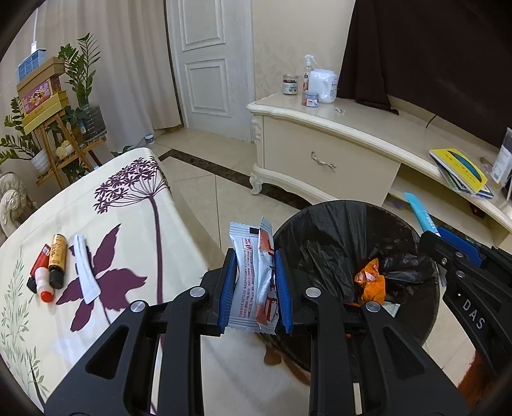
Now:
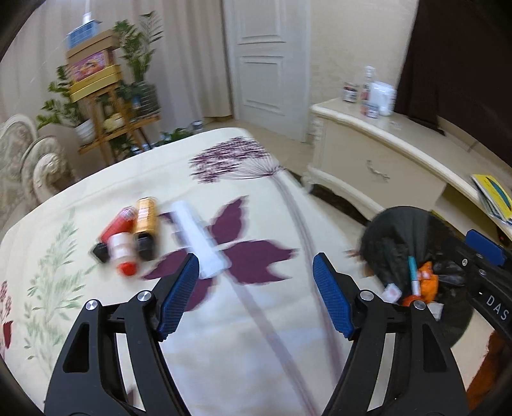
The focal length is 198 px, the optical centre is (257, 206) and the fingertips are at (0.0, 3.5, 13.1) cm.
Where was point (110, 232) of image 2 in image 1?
[35, 267]
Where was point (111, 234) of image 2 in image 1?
[35, 269]
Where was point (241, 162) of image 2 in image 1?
[131, 187]
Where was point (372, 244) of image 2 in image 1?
[289, 249]
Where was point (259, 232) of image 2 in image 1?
[123, 260]
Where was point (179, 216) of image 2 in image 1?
[75, 249]
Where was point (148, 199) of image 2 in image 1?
[56, 236]
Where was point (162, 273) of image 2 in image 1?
[65, 299]
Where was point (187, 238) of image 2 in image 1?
[77, 269]
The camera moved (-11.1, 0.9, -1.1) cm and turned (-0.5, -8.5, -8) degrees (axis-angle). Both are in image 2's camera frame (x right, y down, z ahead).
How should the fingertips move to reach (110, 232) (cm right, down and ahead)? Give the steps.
Match in image 1: (35, 267)
Lens distortion: too large to triangulate
Estimated depth: about 16.4 cm
Right of the camera: about -15.3 cm
Down from the camera: about 2.7 cm
Offset = (right, down, depth) - fingertips = (-15.3, 2.7, 16.4) - (0.0, 3.5, 13.1) = (-15.3, -0.8, 3.3) cm
Is that point where the fingertips would close? no
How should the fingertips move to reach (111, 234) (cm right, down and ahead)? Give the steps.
Match in image 1: (35, 269)
Lens distortion: too large to triangulate
Estimated depth: about 16.3 cm
Right of the camera: about -15.1 cm
Down from the camera: about 2.9 cm
Offset = (right, down, depth) - fingertips = (-15.1, 2.9, 16.3) - (0.0, 3.5, 13.1) = (-15.1, -0.6, 3.2) cm
Is that point where the fingertips would close? no
